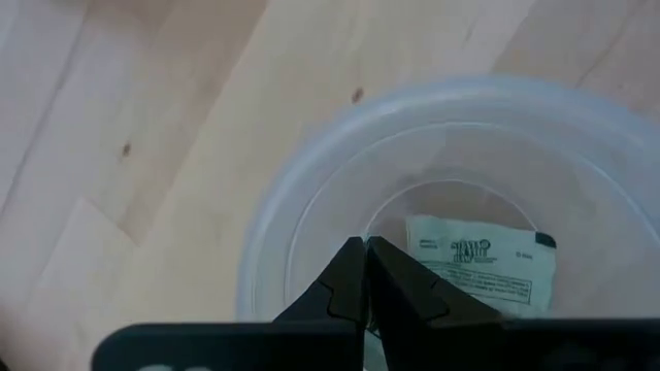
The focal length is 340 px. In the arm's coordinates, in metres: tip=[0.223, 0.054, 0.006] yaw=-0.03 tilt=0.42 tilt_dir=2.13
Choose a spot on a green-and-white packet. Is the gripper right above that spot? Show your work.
Green-and-white packet: at (491, 258)
Spot straight below the gripper: (371, 238)
Offset right in the image: about 0.041 m
Offset up in the image: about -0.004 m
Image right, in the arm's axes = (cos(yaw), sin(yaw)) = (cos(-0.03), sin(-0.03)) = (1.000, -0.030)
Image up, in the arm's axes = (-sin(yaw), cos(yaw)) = (0.030, 1.000)
Move = offset right * image right + offset up * image up = 0.041 * (1.000, -0.030) + (-0.004) * (0.030, 1.000) = (0.041, -0.005) m
Goal = tip + move = (0.223, 0.054) + (0.041, -0.005) = (0.264, 0.049) m
Distance to move = sqrt(0.041^2 + (-0.005)^2) = 0.041 m
Lined up (within 0.02 m)? 0.041 >= 0.02, so no
